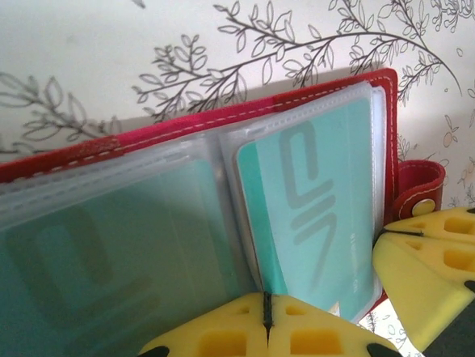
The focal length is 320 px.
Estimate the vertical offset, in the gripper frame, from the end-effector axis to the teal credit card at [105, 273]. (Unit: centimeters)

2.9 centimetres up.

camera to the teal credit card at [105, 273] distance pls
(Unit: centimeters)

6.5 centimetres.

